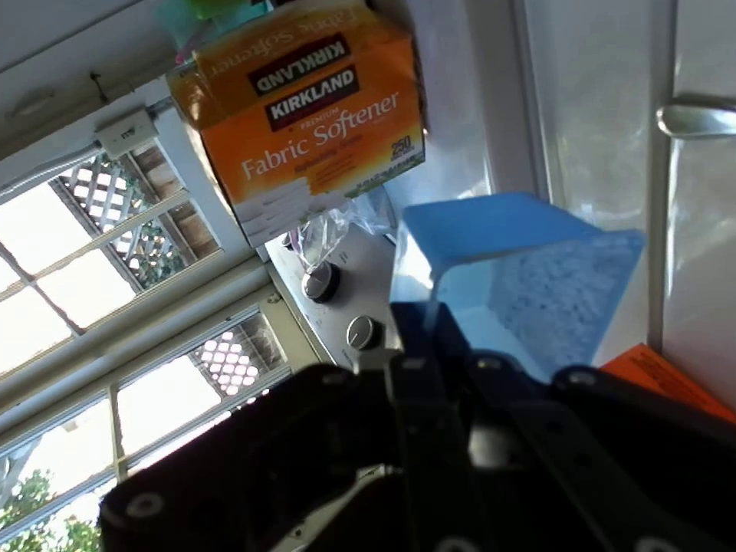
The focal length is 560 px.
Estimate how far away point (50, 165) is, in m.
1.183
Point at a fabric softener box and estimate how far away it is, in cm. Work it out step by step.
Location: (318, 122)
Edge pixels: (206, 157), (416, 52)
Apparent span = sqrt((416 - 206)^2 + (157 - 52)^2) = 235 px
Physical span: about 18.9 cm
Distance = focal length * physical span / apparent span = 560 * 18.9 / 235 = 45.0 cm
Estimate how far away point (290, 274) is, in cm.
103.2
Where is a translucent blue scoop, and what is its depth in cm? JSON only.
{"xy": [501, 226], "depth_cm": 16.5}
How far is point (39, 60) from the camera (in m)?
1.127
